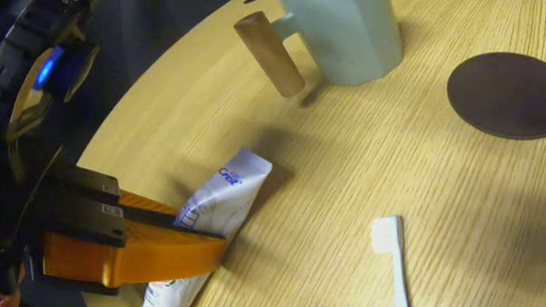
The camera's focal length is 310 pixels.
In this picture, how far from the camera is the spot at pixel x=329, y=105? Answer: Approximately 22.3 cm.
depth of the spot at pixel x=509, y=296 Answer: 9.1 cm.
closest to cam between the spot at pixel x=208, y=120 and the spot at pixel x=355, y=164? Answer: The spot at pixel x=355, y=164, it seems.
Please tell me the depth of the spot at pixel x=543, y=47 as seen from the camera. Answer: Looks like 15.9 cm.
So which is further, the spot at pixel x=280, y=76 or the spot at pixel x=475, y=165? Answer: It would be the spot at pixel x=280, y=76.
